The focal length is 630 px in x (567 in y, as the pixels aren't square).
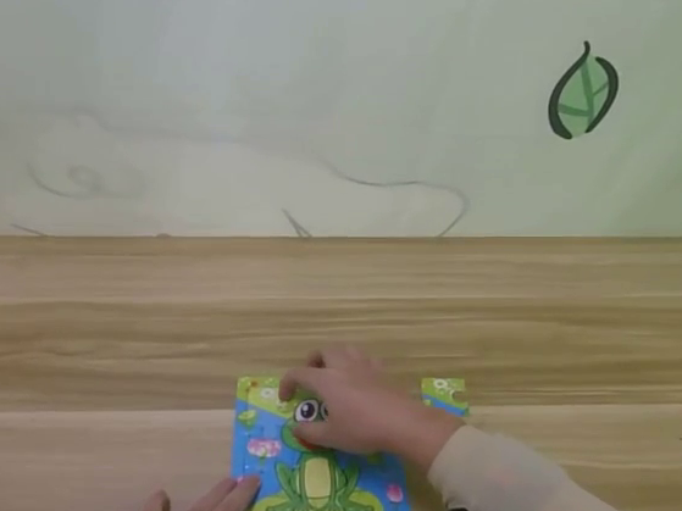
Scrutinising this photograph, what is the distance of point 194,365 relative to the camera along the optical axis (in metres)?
0.615

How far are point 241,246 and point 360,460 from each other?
0.298 m

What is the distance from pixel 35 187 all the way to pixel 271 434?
1.229 ft

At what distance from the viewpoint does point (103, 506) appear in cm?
51.7

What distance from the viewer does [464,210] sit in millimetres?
721

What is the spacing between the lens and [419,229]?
2.452ft

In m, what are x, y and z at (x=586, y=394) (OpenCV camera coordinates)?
(0.235, 0.147, 0.636)

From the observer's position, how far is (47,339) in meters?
0.621

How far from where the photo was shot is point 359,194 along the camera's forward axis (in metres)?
0.693

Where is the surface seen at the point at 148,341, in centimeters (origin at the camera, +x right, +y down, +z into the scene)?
(-19.4, 9.5, 62.8)

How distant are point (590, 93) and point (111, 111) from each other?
44.3 centimetres

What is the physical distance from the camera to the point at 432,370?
63.8cm

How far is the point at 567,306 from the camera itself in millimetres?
710

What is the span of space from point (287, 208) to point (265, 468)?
12.05 inches

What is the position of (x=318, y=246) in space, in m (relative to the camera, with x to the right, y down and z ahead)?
(-0.027, -0.012, 0.734)

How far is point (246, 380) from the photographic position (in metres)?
0.604
